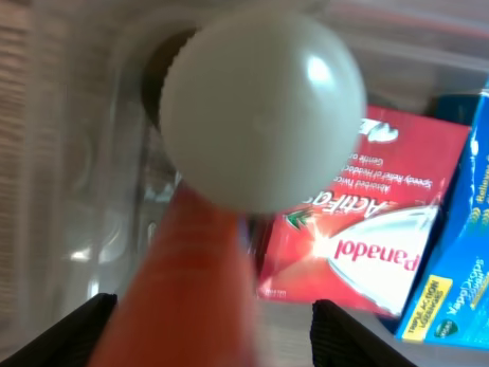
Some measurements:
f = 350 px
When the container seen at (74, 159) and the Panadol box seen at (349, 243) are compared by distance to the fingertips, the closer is the Panadol box.
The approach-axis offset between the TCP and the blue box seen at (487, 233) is 5.0 centimeters.
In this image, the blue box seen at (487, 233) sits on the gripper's right.
